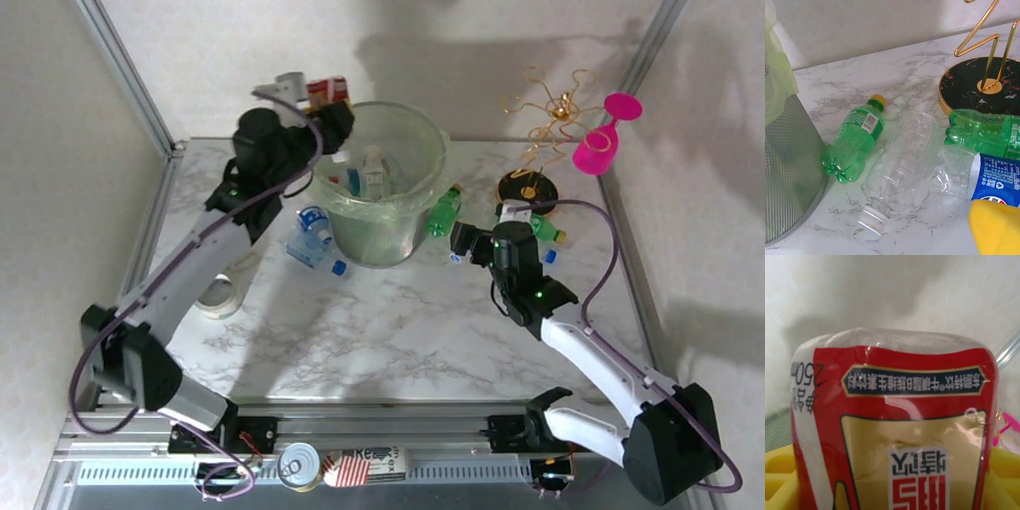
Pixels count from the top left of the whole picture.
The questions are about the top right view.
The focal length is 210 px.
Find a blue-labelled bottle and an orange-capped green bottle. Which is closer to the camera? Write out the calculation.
Blue-labelled bottle: pixel (992, 178), depth ≈ 21.5 cm
Orange-capped green bottle: pixel (854, 140), depth ≈ 29.2 cm
Compare the depths: 21.5 < 29.2
Answer: blue-labelled bottle
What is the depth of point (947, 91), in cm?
34.7
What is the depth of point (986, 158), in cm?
22.9
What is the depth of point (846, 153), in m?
0.277
